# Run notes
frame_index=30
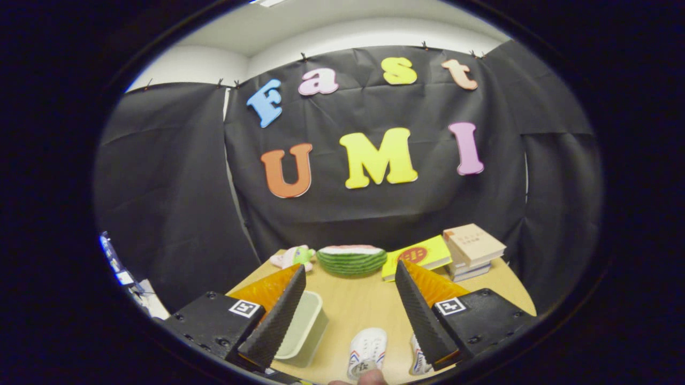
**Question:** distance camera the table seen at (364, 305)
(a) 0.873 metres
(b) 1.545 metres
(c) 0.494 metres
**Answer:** (c)

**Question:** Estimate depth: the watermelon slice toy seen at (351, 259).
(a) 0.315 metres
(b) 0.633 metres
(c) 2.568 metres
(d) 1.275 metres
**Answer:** (b)

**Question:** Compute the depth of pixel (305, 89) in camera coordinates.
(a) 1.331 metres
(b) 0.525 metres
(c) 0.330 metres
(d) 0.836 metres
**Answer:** (d)

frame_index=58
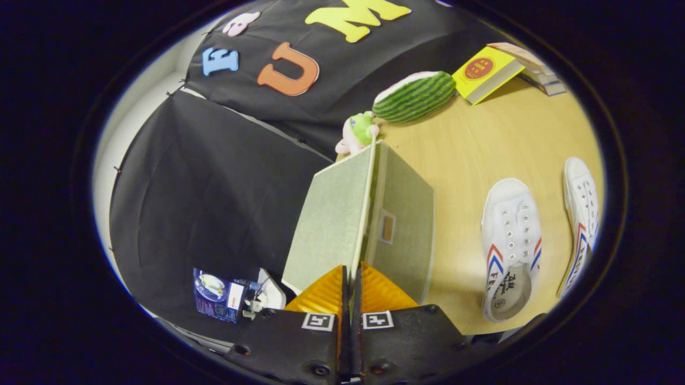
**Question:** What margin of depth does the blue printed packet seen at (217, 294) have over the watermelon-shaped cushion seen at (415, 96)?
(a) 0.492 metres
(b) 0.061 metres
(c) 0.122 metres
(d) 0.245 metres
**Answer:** (d)

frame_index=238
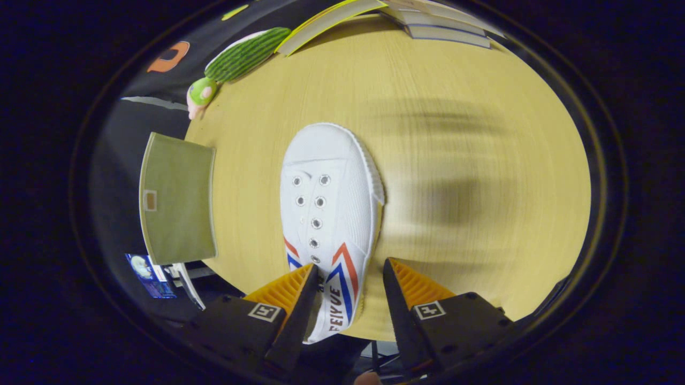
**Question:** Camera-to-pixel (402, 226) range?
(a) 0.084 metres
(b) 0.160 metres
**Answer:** (b)

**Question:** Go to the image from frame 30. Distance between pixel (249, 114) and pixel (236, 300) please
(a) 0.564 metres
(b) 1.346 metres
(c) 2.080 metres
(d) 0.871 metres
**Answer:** (b)

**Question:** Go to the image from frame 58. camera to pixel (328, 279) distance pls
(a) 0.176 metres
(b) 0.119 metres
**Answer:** (b)

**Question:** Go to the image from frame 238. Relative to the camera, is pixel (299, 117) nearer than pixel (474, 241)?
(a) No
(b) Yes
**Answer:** (a)

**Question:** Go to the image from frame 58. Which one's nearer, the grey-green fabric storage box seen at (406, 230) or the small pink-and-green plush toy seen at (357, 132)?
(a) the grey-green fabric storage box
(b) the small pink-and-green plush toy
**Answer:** (a)

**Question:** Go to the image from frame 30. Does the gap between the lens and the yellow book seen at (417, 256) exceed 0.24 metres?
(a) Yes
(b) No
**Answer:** (a)

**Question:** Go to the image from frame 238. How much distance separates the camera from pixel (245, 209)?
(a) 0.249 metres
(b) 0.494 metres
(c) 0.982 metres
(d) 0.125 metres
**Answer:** (a)

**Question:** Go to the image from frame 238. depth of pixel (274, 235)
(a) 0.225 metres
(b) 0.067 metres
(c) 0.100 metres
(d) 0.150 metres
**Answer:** (a)

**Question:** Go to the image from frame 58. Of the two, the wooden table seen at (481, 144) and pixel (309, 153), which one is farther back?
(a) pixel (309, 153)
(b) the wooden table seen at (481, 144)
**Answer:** (a)

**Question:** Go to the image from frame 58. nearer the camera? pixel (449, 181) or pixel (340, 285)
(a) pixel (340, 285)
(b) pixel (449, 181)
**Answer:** (a)

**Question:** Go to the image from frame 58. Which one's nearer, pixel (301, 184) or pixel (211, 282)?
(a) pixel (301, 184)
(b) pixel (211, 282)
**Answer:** (b)

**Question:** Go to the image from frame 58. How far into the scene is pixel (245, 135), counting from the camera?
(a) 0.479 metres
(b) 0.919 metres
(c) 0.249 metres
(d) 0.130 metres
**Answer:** (b)

